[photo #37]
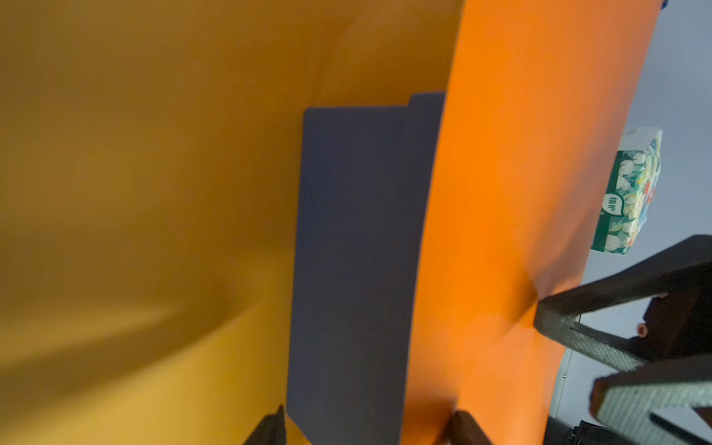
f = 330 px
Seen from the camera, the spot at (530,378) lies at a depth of 5.9 in.
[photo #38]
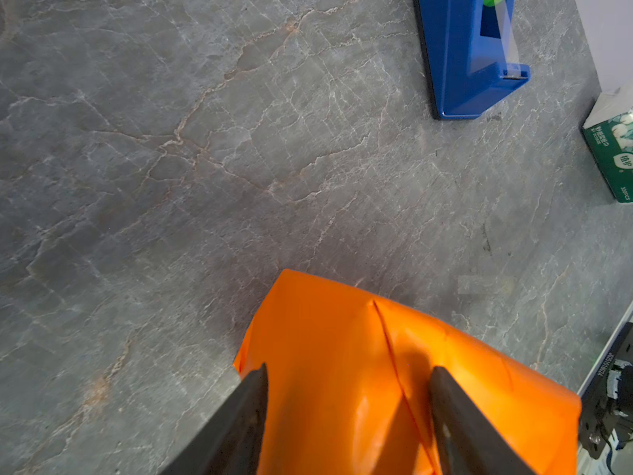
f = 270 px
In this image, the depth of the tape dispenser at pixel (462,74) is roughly 8.9 in.
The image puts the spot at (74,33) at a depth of 6.9 in.
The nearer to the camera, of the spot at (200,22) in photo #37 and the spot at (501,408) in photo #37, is the spot at (200,22) in photo #37.
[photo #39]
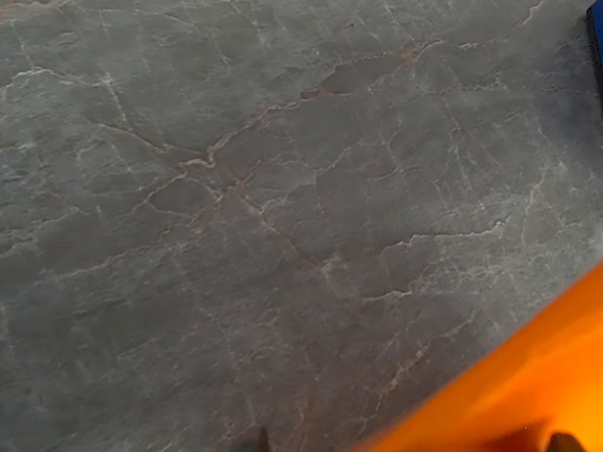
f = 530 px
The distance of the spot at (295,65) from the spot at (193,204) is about 3.3 in.
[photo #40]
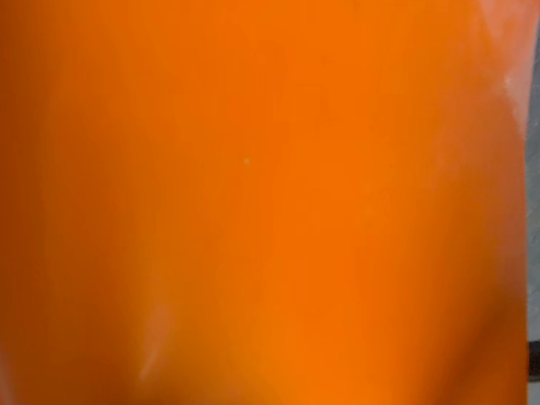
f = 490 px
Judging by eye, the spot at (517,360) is 5.5 in from the camera.
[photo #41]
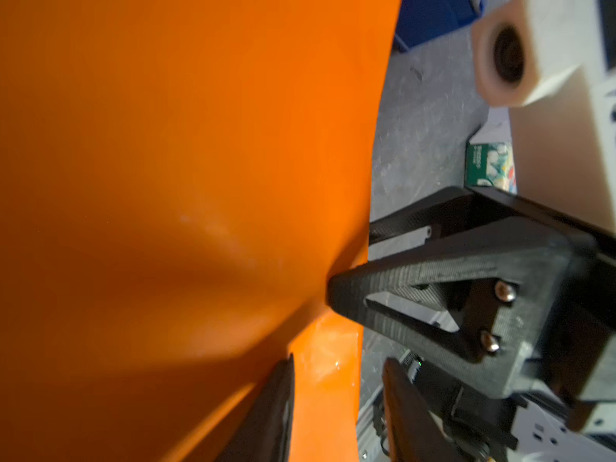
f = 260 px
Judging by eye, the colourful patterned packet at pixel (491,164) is 14.0 in from the camera.
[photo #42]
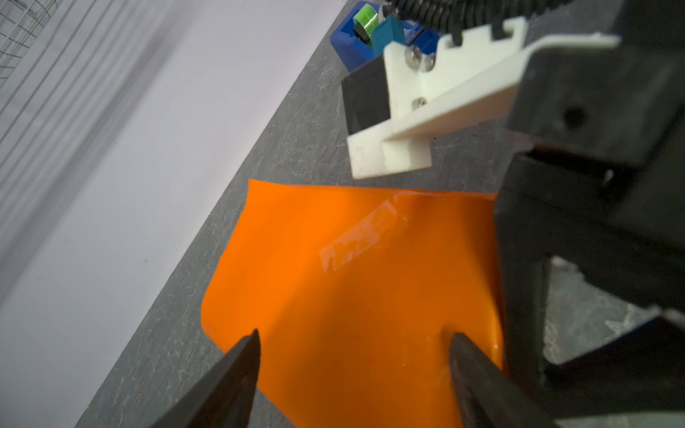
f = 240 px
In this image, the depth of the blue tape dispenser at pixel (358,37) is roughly 10.8 in.
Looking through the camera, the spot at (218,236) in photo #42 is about 16.5 in away.
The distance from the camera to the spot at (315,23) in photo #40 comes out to 3.2 in.
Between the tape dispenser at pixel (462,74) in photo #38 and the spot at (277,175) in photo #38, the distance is 7.3 in.
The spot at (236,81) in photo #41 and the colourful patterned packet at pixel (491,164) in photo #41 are 16.5 in apart.
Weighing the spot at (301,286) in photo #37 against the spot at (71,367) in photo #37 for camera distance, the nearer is the spot at (71,367) in photo #37.
